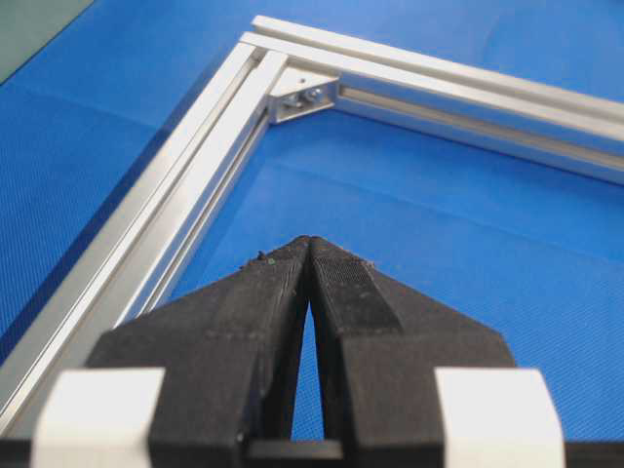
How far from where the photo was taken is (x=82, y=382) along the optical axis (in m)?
0.070

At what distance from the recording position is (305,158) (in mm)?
313

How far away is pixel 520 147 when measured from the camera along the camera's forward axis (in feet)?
1.045

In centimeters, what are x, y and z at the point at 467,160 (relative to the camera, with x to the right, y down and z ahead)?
(8.6, -3.6, 32.1)

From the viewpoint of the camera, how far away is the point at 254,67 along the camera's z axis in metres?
0.327

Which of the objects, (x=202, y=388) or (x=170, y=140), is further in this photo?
(x=170, y=140)

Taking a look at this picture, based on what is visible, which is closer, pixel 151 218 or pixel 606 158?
pixel 151 218

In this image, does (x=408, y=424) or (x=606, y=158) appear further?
(x=606, y=158)

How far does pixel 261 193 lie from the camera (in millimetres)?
296

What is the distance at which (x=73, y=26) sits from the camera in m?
0.373

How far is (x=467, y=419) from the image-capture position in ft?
0.212

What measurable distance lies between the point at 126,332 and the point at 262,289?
0.029 meters

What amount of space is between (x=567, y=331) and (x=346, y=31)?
225 mm

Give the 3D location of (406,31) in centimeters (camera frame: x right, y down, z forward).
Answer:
(6.7, -12.5, 39.2)

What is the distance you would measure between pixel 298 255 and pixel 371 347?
0.063 m

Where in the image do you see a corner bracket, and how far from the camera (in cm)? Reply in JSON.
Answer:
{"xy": [305, 95], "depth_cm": 31.9}

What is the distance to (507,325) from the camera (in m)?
0.259
